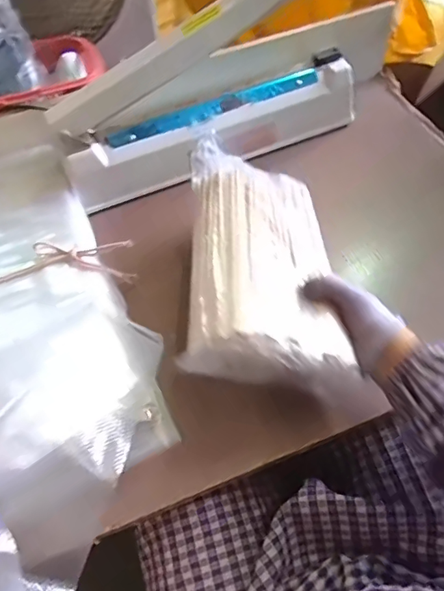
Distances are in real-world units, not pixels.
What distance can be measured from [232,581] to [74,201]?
1.561ft

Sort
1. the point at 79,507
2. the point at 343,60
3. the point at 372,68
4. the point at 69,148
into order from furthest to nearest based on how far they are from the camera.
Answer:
the point at 372,68
the point at 343,60
the point at 69,148
the point at 79,507

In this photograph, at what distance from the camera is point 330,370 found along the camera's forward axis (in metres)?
0.414

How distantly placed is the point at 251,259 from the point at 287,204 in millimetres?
105

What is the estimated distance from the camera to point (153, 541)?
0.471m

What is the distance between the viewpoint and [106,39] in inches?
29.41

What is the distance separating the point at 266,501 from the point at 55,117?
51.1 cm

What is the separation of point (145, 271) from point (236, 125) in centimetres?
23.7

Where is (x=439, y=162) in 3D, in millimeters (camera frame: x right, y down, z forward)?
(296, -180, 646)

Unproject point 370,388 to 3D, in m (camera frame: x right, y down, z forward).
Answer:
(0.145, 0.092, 0.452)

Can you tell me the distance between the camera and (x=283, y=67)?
0.691 meters

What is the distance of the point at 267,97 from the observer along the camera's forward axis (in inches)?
25.37

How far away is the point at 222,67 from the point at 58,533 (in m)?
0.586

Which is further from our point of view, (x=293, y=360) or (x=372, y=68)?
(x=372, y=68)

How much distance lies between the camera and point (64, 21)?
0.745 meters

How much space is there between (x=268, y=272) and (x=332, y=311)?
7.2 cm

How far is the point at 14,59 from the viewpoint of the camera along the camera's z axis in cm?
66.6

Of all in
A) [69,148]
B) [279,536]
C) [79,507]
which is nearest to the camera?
[79,507]

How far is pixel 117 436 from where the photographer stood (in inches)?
16.69

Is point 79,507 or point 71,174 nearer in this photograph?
point 79,507

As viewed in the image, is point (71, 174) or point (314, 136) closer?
point (71, 174)

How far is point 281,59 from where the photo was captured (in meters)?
0.685

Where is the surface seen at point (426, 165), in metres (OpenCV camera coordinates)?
(0.280, -0.176, 0.648)
